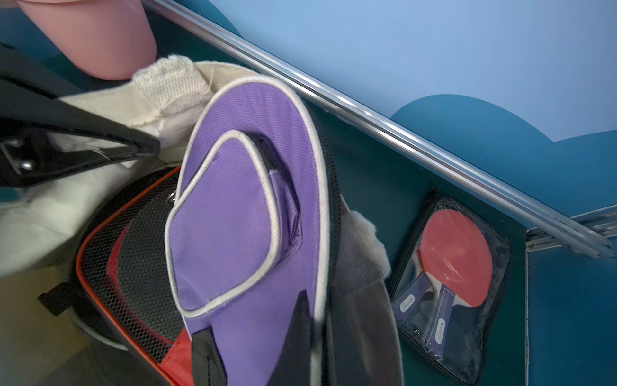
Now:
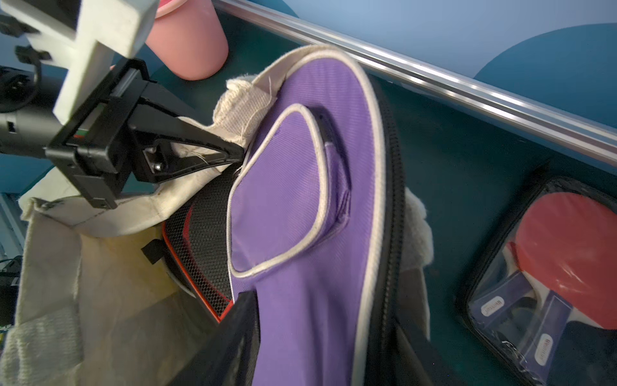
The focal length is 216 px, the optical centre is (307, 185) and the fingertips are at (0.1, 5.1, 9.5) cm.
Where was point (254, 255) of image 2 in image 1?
[207, 290]
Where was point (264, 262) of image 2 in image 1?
[219, 297]
